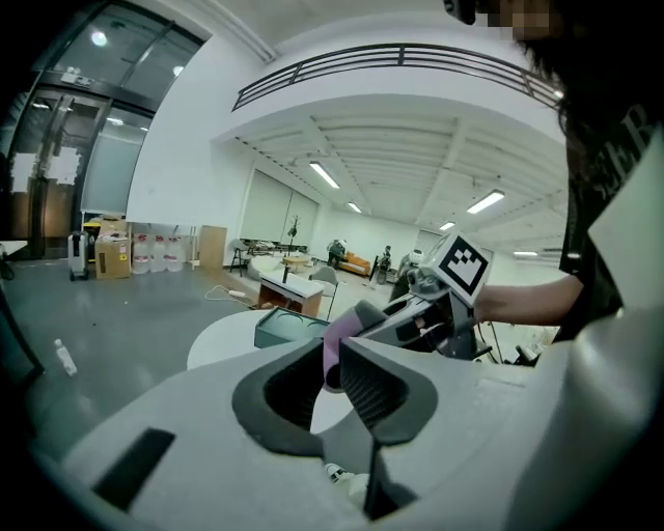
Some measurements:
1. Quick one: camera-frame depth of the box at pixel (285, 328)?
43.1 centimeters
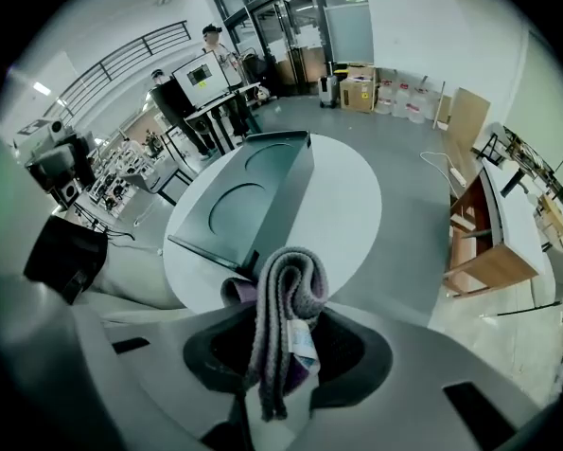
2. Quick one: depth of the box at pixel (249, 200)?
17.6 centimeters
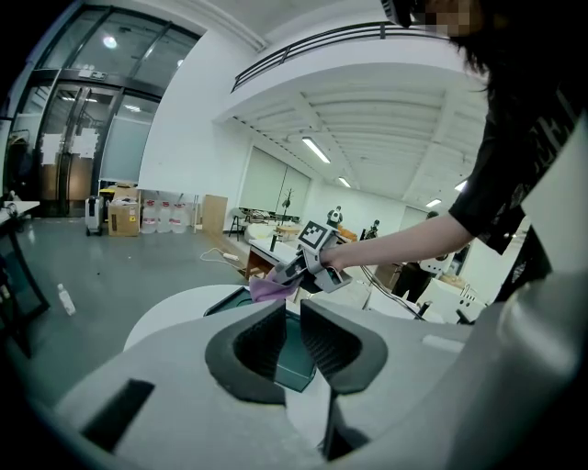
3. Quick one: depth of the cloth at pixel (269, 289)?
31.3 centimeters
